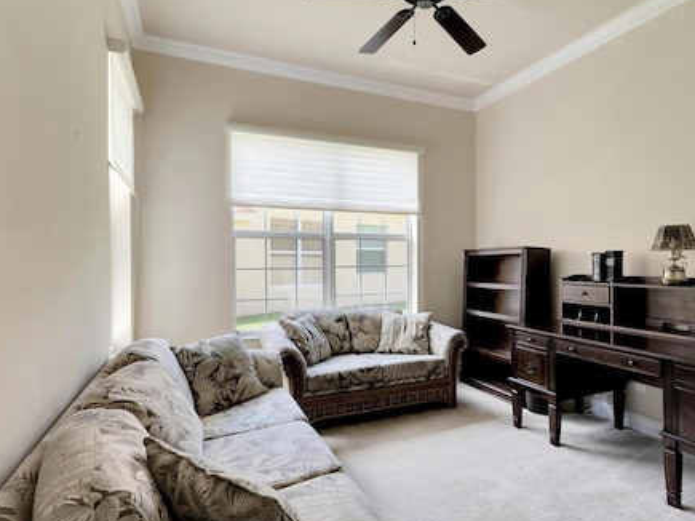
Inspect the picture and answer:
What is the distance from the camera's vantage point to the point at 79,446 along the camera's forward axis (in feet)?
3.65

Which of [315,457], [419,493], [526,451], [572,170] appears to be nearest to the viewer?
[315,457]

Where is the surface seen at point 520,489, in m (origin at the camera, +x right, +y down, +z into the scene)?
(0.95, 1.26, 2.33)

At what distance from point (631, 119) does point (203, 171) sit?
11.3 feet

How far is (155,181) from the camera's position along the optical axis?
12.0ft

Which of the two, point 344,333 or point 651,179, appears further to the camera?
point 344,333

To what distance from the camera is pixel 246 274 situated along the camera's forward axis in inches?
158

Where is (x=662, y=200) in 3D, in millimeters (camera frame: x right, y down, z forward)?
(2224, -422, 2902)

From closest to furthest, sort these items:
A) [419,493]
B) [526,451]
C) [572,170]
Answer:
1. [419,493]
2. [526,451]
3. [572,170]

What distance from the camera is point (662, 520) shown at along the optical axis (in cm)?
200

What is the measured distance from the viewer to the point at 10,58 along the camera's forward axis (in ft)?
4.12

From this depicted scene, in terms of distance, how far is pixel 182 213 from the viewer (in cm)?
375

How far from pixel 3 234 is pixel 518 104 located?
4.20 metres

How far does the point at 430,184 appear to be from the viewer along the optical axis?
4.60 m

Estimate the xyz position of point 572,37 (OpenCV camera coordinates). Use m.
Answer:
(1.84, -1.81, 3.39)

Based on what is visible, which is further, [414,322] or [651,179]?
[414,322]

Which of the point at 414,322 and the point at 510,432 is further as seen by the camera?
the point at 414,322

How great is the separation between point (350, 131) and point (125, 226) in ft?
7.12

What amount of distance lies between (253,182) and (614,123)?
3.03m

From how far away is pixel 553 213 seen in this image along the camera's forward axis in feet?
12.4

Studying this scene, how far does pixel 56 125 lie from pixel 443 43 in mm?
2900

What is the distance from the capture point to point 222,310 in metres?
3.85

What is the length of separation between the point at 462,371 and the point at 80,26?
4003 millimetres
